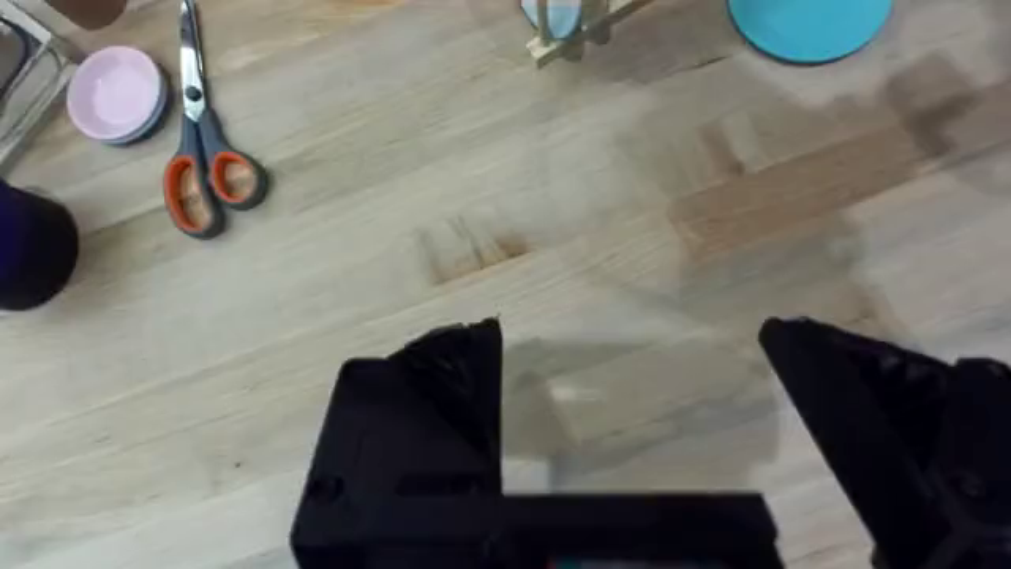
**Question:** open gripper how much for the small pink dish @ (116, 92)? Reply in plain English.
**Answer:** The breadth of the small pink dish @ (116, 92) is about 8.5 cm.

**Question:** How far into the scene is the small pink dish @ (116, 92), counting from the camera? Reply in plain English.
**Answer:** The depth at the small pink dish @ (116, 92) is 46.6 cm.

